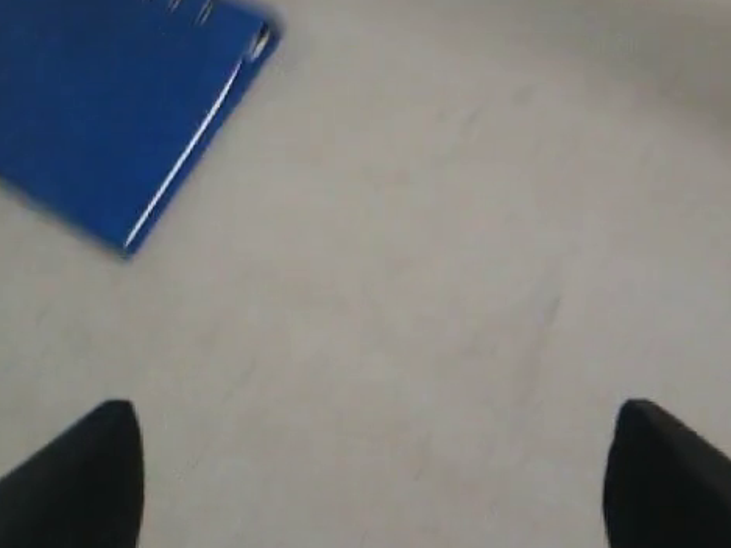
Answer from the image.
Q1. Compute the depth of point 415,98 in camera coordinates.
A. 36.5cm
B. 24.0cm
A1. A.

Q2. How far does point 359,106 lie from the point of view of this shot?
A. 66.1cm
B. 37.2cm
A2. B.

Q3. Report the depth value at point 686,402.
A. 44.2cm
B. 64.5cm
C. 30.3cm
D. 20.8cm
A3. C.

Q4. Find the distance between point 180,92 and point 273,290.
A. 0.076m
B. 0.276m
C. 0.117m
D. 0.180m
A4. C.

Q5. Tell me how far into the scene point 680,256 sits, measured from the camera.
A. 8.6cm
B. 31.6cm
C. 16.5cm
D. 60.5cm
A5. B.

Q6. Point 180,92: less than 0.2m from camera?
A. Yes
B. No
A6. B.

